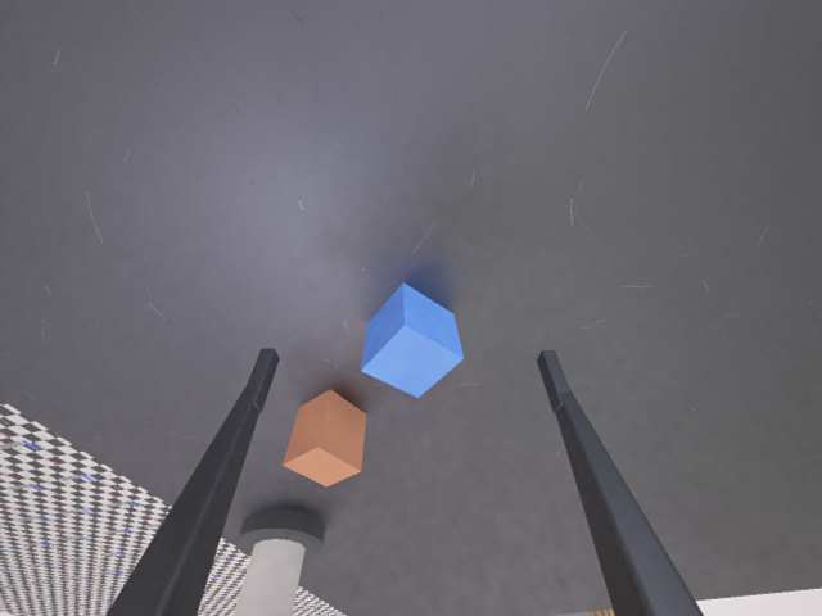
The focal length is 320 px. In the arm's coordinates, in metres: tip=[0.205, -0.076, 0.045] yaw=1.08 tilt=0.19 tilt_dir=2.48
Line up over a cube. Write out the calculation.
Cube: at (411, 343)
Spot straight below the gripper: (405, 279)
Offset right in the picture ≈ 0.002 m
Offset up in the picture ≈ -0.012 m
Picture right, in the arm's axes = (cos(yaw), sin(yaw)) = (cos(1.08), sin(1.08)) = (0.471, 0.882)
Picture up, in the arm's axes = (-sin(yaw), cos(yaw)) = (-0.882, 0.471)
Move = offset right × picture right + offset up × picture up = 0.002 × (0.471, 0.882) + (-0.012) × (-0.882, 0.471) = (0.012, -0.004) m
Target = tip + move = (0.205, -0.076) + (0.012, -0.004) = (0.217, -0.080) m
Distance to move = √(0.012² + (-0.004)²) = 0.013 m
Lined up already (within 0.02 m)? 0.013 < 0.02, so yes
